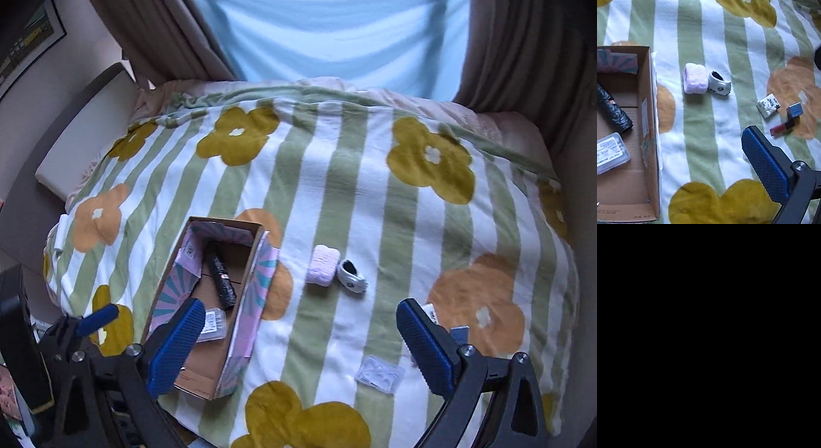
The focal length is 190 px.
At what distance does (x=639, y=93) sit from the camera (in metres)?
0.362

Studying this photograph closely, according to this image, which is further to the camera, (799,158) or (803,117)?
(803,117)

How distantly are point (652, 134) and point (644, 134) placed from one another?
4.1 centimetres

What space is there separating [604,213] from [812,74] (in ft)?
2.287

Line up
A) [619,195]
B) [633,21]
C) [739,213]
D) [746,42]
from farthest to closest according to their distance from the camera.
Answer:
[746,42]
[633,21]
[739,213]
[619,195]

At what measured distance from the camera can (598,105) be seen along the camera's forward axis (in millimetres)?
333

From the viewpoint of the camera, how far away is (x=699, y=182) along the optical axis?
1.217 ft

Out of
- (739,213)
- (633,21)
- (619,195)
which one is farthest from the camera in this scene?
(633,21)

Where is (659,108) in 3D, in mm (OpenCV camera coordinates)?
(-109, -7, 401)

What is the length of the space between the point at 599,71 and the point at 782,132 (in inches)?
19.68

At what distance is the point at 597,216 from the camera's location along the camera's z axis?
0.700 feet

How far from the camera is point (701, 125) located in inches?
16.70

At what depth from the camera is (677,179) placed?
0.362m

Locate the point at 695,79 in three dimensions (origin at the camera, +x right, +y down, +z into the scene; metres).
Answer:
(-0.029, -0.071, 0.408)

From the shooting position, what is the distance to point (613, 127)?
343 millimetres

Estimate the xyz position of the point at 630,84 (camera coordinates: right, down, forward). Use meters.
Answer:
(-0.174, -0.060, 0.383)

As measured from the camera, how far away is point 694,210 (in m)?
0.345

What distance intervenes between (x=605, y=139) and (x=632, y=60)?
170 mm

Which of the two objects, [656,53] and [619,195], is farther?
[656,53]

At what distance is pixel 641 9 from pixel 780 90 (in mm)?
475

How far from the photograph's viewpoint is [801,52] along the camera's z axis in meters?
0.559

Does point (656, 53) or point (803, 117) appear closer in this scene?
point (656, 53)

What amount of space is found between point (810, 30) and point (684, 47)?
508 millimetres
